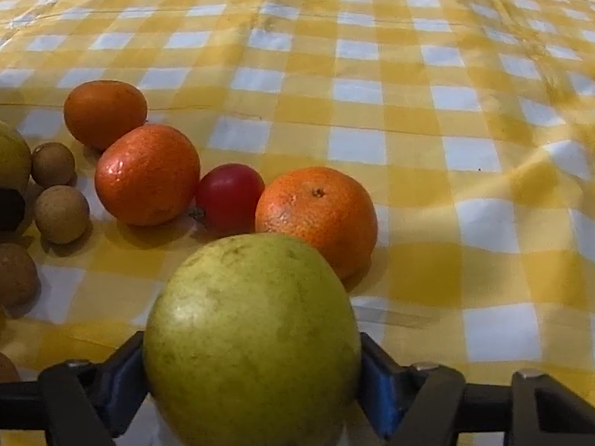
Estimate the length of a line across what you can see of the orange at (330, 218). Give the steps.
Real size ≈ 4.6 cm
Endpoints: (269, 184), (374, 244)
Size in the image = √((374 − 269)² + (244 − 184)²) = 121 px
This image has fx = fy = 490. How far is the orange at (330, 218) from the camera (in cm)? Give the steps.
Depth = focal length × real size / size in the image = 490 × 4.6 / 121 = 18.6 cm
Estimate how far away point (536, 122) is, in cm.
25.8
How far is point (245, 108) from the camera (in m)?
0.271
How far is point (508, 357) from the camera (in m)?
0.156
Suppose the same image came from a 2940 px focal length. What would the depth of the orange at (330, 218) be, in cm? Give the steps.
Depth = focal length × real size / size in the image = 2940 × 4.6 / 121 = 111.8 cm
